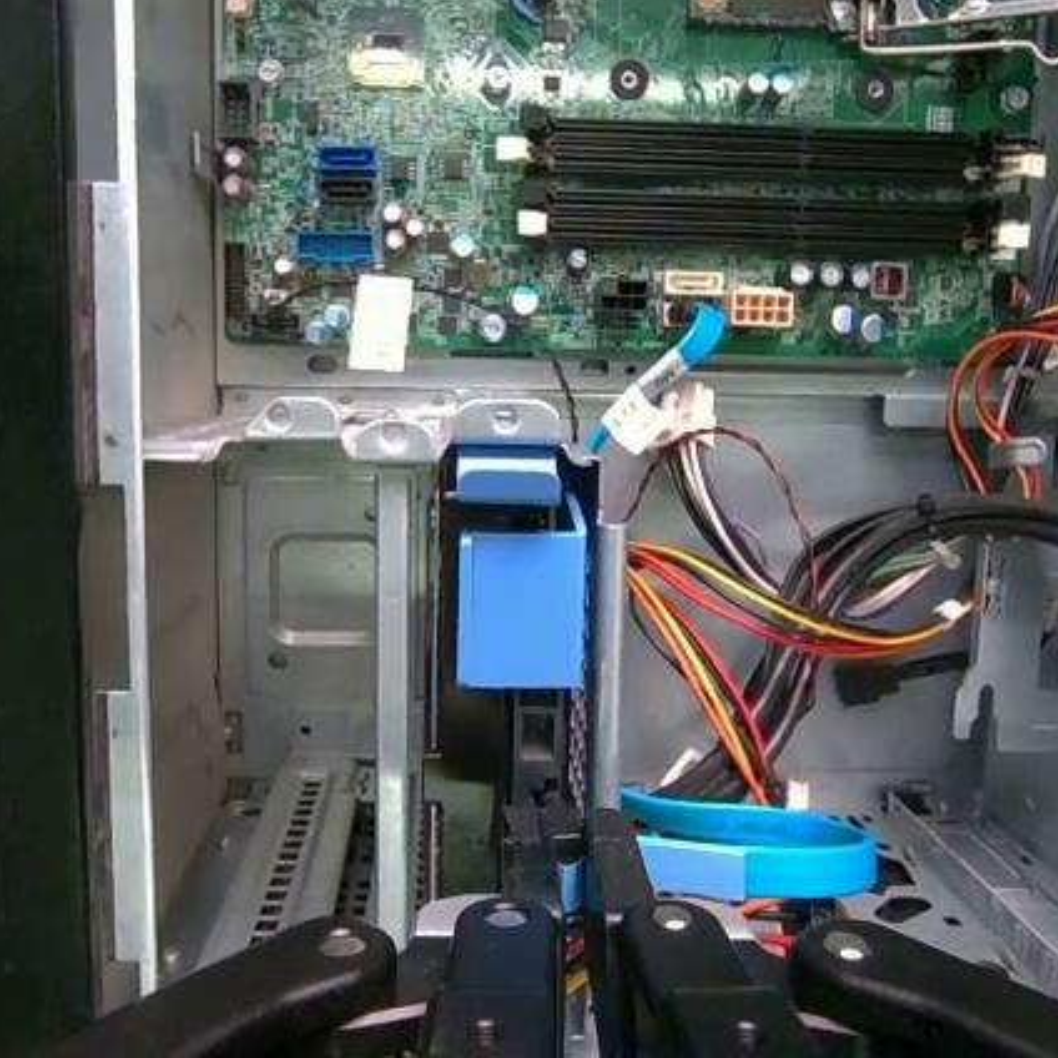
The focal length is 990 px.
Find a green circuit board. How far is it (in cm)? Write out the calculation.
Pixel: (373, 36)
Edge pixels: (222, 100), (1028, 113)
Span in the image = √((1028 − 222)² + (113 − 100)²) = 806 px
Real span ≈ 24.2 cm
Depth = focal length × real span ÷ span in the image = 990 × 24.2 ÷ 806 = 29.7 cm
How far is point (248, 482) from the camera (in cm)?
31.3
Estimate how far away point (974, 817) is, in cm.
32.6
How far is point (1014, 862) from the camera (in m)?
0.296
